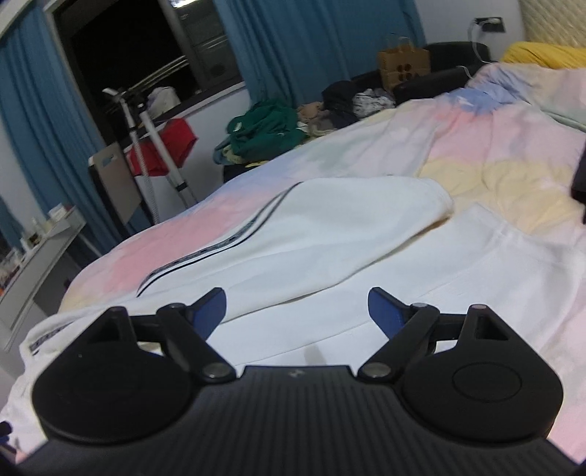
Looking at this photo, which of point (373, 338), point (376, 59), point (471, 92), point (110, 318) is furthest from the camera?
point (376, 59)

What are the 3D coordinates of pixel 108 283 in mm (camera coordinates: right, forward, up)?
(-466, 547, -127)

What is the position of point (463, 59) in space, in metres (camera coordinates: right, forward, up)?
(0.961, 1.152, 1.004)

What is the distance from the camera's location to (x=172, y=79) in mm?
1837

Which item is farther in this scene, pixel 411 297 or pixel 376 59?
pixel 376 59

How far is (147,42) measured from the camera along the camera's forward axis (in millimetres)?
1441

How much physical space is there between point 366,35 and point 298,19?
0.481 meters

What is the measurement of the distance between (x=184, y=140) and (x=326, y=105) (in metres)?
0.802

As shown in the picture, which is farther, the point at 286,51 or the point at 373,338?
the point at 286,51

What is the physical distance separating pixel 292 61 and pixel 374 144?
1.275 metres

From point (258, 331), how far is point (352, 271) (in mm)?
136

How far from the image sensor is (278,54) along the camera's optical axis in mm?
1455

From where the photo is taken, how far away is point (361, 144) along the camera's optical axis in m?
0.629

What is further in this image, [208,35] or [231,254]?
[208,35]

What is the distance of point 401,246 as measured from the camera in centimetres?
34.3

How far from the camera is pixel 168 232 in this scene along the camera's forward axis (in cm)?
61.8

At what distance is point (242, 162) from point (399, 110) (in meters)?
0.945

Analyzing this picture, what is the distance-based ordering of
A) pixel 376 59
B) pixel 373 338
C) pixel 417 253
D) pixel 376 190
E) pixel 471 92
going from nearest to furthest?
pixel 373 338 < pixel 417 253 < pixel 376 190 < pixel 471 92 < pixel 376 59

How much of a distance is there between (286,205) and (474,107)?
632 millimetres

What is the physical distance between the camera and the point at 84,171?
1.531 meters

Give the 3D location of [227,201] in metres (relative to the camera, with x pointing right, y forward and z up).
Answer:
(-0.163, 0.615, 0.069)

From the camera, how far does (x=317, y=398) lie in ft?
0.162

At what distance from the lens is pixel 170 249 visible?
558mm
